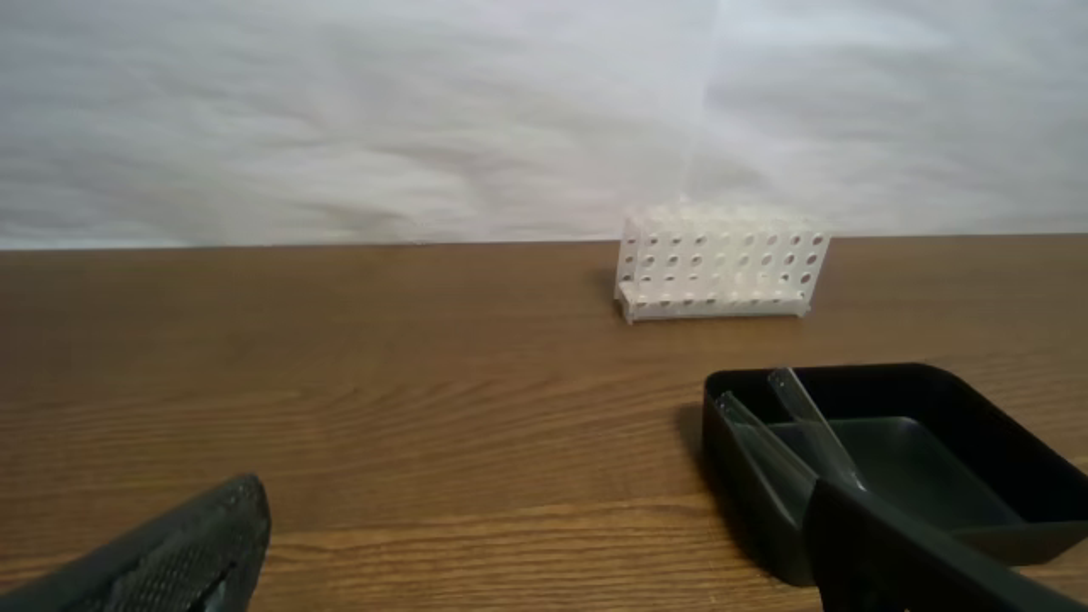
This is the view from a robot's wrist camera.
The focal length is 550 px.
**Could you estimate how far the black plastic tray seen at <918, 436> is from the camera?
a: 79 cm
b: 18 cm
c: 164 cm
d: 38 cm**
d

